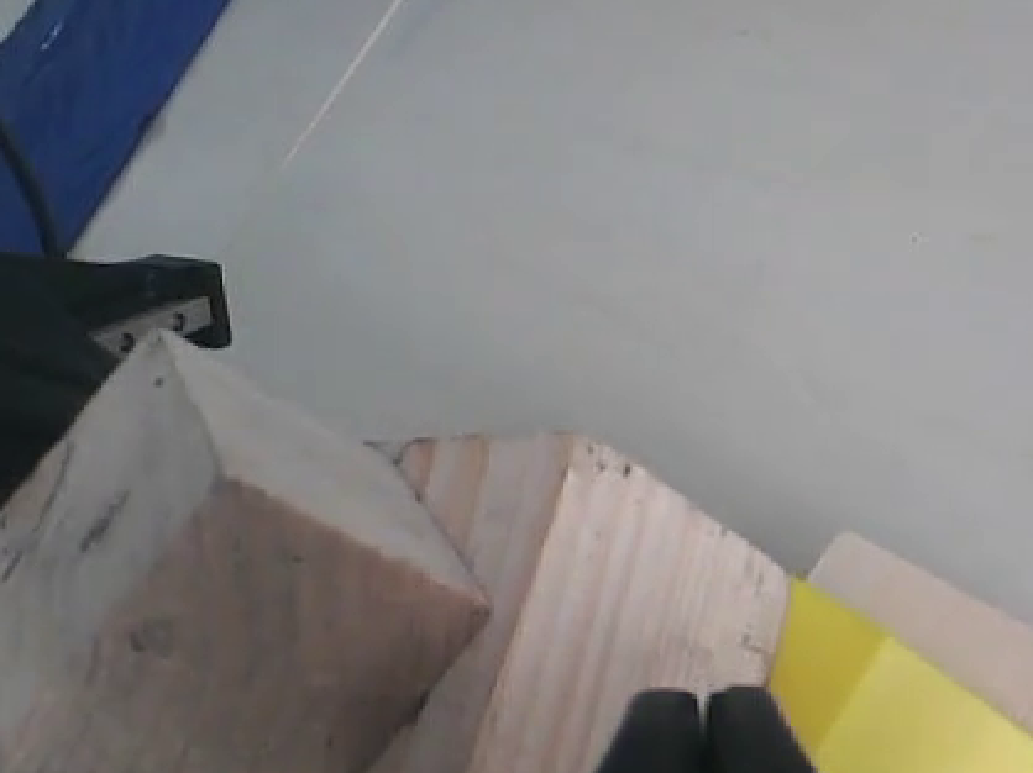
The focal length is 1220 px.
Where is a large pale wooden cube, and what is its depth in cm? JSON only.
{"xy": [216, 601], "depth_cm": 12.5}
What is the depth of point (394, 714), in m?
0.145
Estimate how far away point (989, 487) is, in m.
0.339
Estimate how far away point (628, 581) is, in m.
0.153
